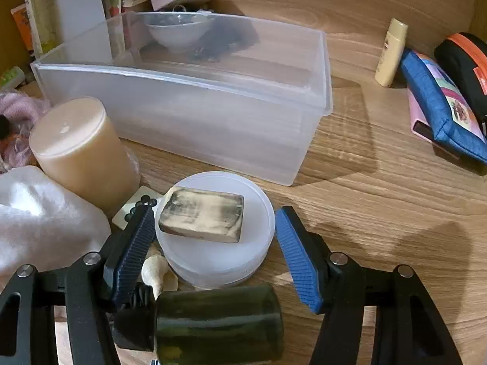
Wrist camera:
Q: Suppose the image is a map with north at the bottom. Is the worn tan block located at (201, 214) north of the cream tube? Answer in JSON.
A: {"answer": "yes"}
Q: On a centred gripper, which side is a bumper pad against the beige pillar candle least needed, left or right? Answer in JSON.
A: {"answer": "right"}
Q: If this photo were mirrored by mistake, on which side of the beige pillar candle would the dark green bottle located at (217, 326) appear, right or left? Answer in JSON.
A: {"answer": "left"}
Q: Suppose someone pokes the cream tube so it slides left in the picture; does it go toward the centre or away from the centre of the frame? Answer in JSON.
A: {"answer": "toward the centre"}
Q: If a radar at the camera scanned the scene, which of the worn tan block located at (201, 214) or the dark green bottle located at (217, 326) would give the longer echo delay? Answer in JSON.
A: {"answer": "the worn tan block"}
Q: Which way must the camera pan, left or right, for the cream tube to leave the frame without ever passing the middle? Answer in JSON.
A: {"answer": "left"}
